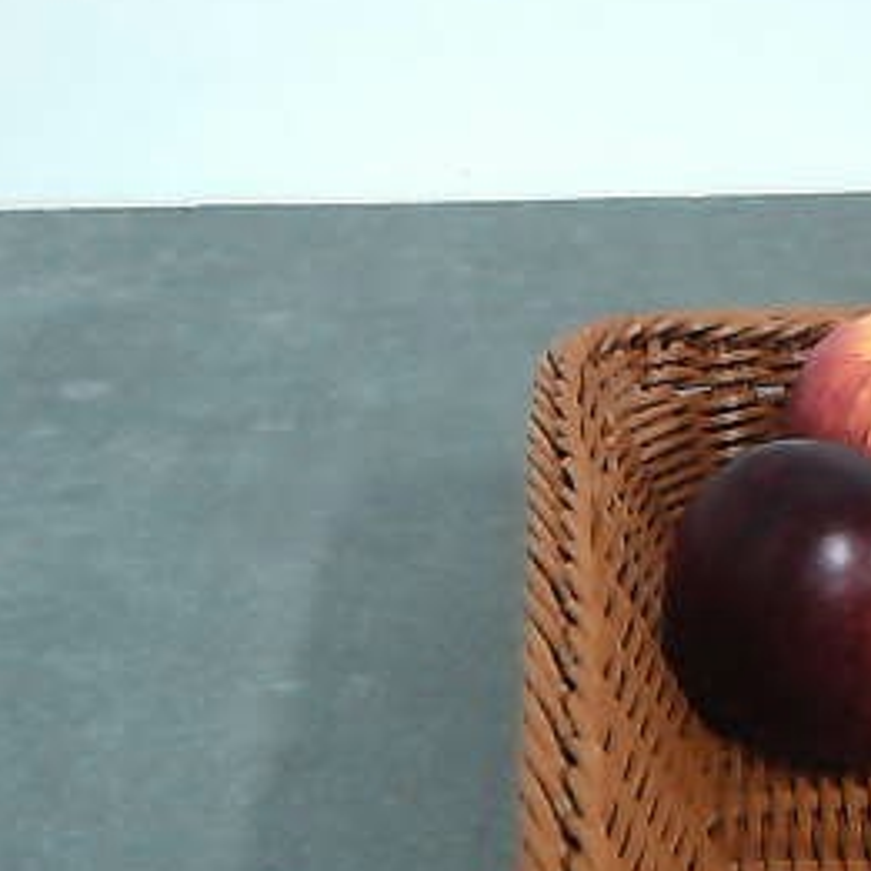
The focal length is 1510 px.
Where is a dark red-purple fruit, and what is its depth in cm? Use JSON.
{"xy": [815, 578], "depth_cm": 29.4}
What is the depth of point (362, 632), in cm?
38.8
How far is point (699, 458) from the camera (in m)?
0.41
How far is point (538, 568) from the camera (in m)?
0.30
